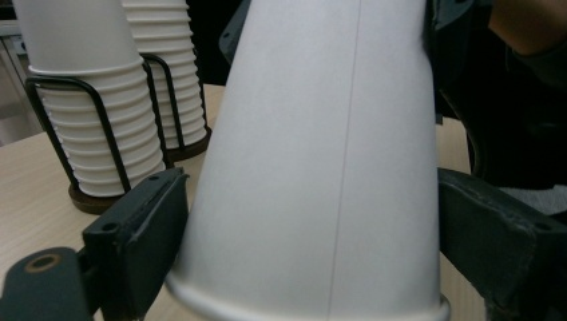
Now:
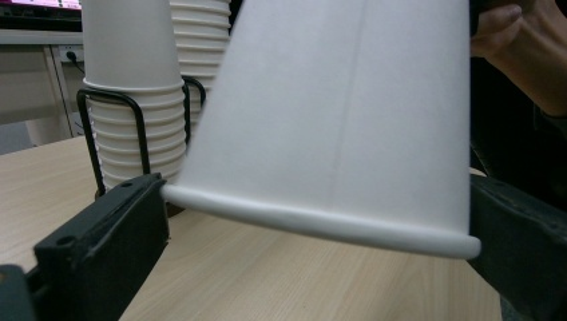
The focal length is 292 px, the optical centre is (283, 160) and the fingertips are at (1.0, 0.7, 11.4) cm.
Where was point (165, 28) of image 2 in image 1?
[111, 1]
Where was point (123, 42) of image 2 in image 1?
[66, 20]
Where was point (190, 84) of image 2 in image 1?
[151, 62]
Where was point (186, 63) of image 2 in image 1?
[142, 39]
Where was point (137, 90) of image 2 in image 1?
[90, 72]
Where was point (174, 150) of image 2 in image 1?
[143, 133]
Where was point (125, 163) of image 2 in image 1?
[91, 153]
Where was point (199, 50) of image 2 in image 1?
[155, 23]
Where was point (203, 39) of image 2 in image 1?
[158, 10]
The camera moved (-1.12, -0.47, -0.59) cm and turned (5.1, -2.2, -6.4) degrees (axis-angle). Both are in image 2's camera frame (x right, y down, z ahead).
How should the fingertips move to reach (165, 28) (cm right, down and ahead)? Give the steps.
In image 1: (111, 1)
Lens distortion: small
Without the rotation = (111, 1) rotated by (-5.1, 2.2, 6.4) degrees = (149, 20)
Shift in x = 149 - 165 = -16 px
Pixels from centre = 149 - 283 = -134 px
Depth = (focal length × move right - pixels from centre × move ahead) / shift = (292 × (-1.12) - (-134) × (-0.59)) / (-16) = (-327.04 - 79.06) / (-16) = -406.1 / (-16) = 25.4 cm
Right of the camera ≈ -10.4 cm
Down from the camera ≈ -11.6 cm
Offset = (right, down, depth) - fingertips = (-10.4, -11.6, 25.4) - (1.0, 0.7, 11.4) = (-11.4, -12.3, 14.0) cm
Would the fingertips close on that exact spot? no
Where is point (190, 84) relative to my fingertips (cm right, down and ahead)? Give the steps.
In image 1: (151, 62)
Lens distortion: small
Without the rotation = (151, 62) rotated by (-5.1, 2.2, 6.4) degrees = (177, 79)
Shift in x = 177 - 190 = -13 px
Pixels from centre = 177 - 283 = -106 px
Depth = (focal length × move right - pixels from centre × move ahead) / shift = (292 × (-1.12) - (-106) × (-0.59)) / (-13) = (-327.04 - 62.54) / (-13) = -389.58 / (-13) = 30.0 cm
Right of the camera = (x - centre x) × depth / focal length = (190 - 283) × 30.0 / 292 = -9.6 cm
Down from the camera = (y - centre y) × depth / focal length = (84 - 160) × 30.0 / 292 = -7.8 cm
Offset = (right, down, depth) - fingertips = (-9.6, -7.8, 30.0) - (1.0, 0.7, 11.4) = (-10.6, -8.5, 18.6) cm
Would the fingertips close on that exact spot? no
